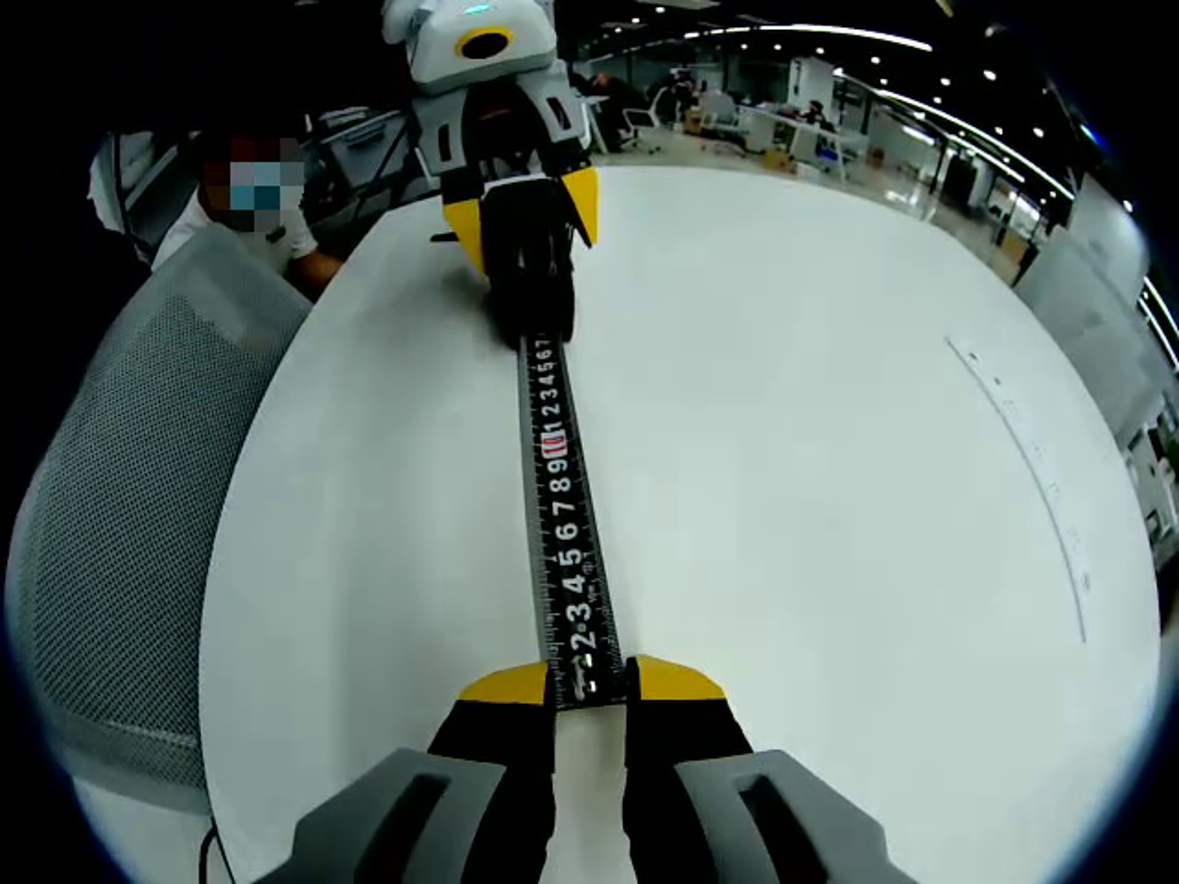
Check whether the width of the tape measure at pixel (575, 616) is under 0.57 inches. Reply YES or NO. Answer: NO
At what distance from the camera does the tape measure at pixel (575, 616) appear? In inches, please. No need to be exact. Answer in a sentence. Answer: The depth is 5 inches.
